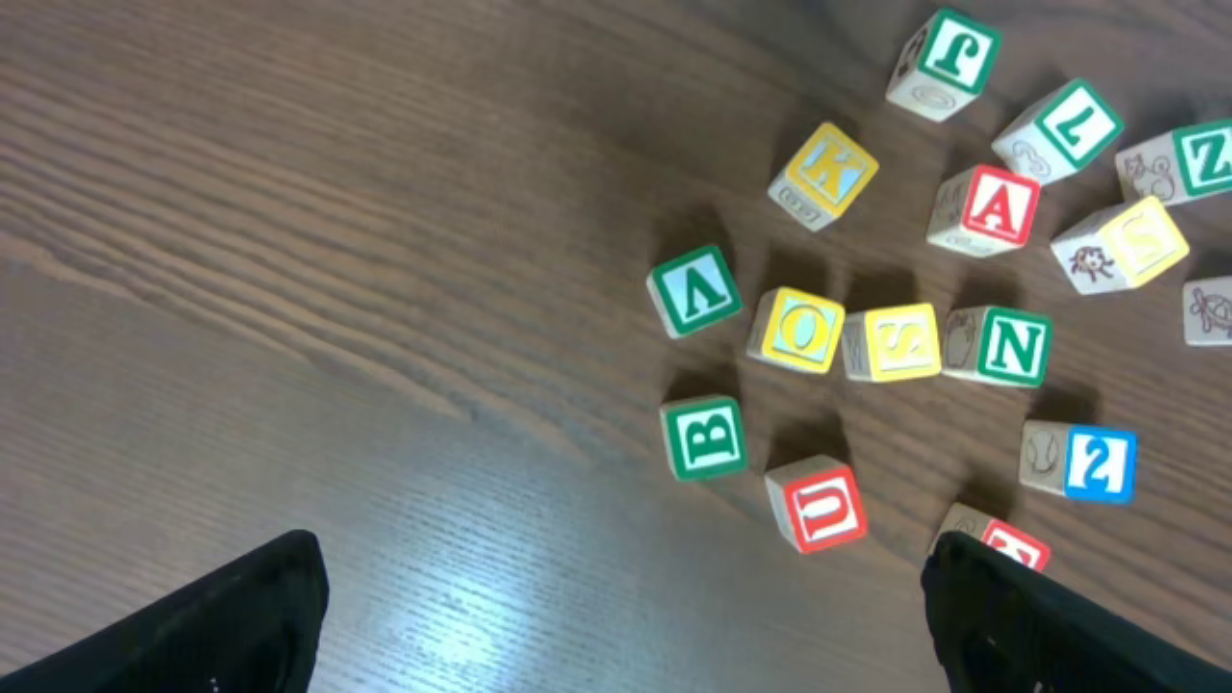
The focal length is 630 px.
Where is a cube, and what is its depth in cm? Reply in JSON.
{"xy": [828, 174], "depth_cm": 26.1}
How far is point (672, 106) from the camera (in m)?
0.29
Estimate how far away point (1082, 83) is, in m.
0.27
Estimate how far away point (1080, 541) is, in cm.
29.1
